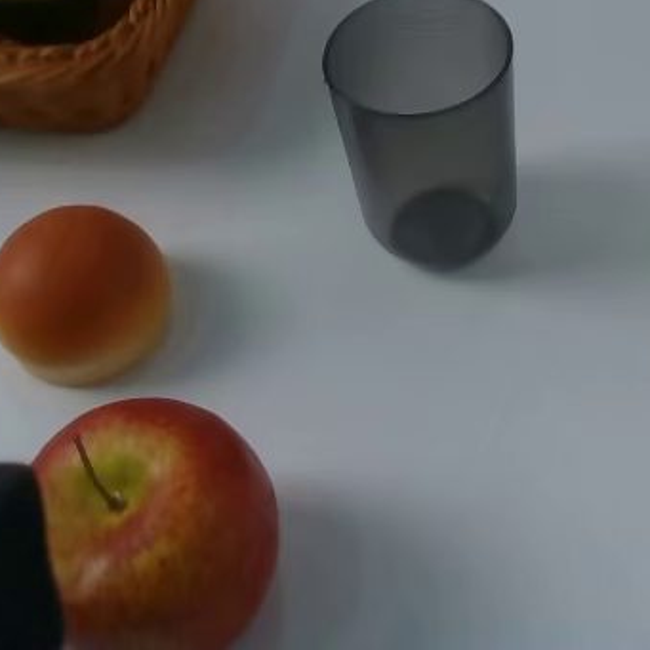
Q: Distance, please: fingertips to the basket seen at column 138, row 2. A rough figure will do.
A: 41 cm
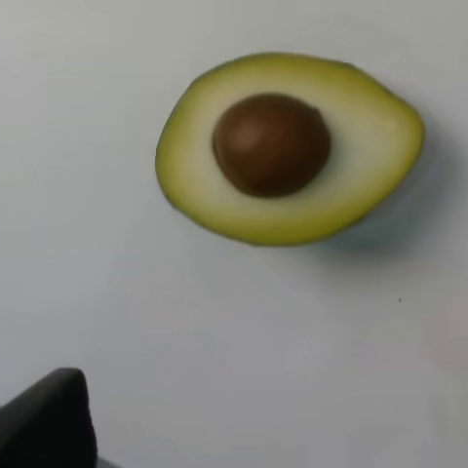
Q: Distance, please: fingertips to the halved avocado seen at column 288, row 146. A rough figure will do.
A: 8 cm
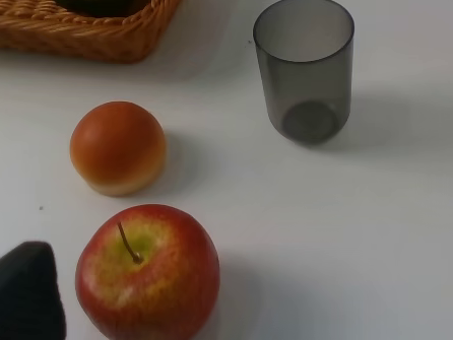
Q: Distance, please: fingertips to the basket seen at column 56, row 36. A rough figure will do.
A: 42 cm
